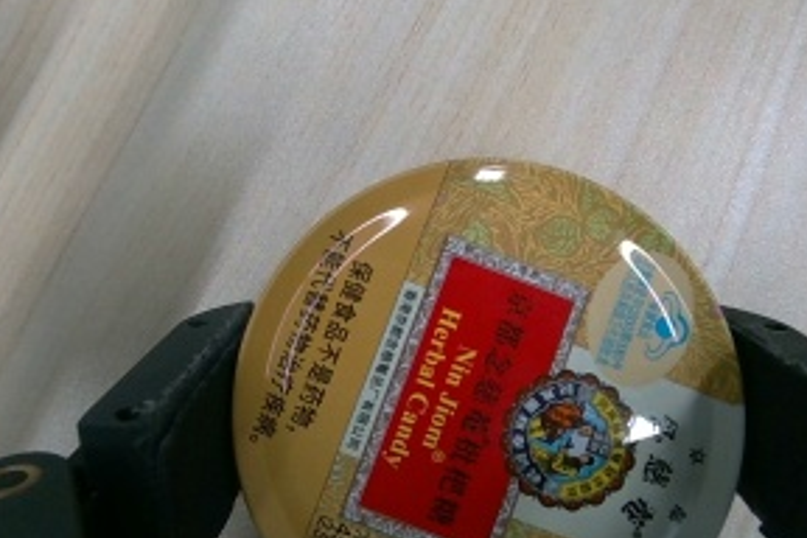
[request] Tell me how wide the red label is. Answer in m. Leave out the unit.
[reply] 0.013
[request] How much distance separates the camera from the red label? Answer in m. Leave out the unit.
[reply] 0.075
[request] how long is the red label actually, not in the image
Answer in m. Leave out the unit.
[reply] 0.032
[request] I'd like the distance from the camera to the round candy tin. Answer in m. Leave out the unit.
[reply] 0.074
